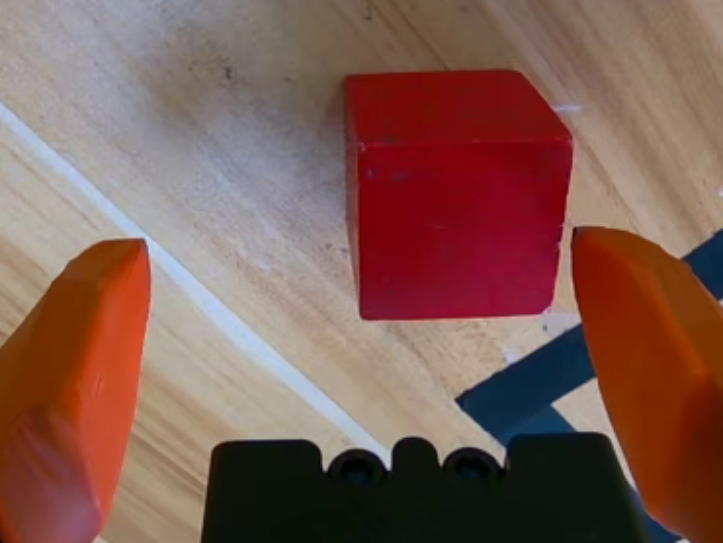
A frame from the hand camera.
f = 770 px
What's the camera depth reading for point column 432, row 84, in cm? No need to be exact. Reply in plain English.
In camera coordinates, point column 432, row 84 has a depth of 17 cm.
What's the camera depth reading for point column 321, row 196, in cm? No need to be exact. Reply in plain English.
In camera coordinates, point column 321, row 196 has a depth of 19 cm.
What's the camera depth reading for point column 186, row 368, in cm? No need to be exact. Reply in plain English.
In camera coordinates, point column 186, row 368 has a depth of 21 cm.
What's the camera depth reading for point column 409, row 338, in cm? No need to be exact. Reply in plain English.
In camera coordinates, point column 409, row 338 has a depth of 21 cm.
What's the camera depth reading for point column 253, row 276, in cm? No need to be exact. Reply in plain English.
In camera coordinates, point column 253, row 276 has a depth of 20 cm.
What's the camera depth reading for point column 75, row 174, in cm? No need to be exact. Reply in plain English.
In camera coordinates, point column 75, row 174 has a depth of 18 cm.
